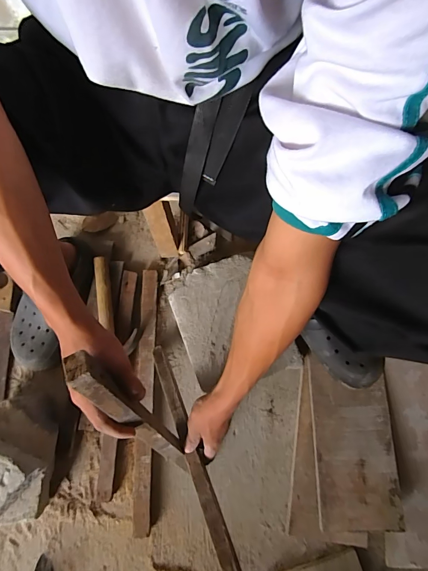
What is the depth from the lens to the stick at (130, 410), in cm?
43.9
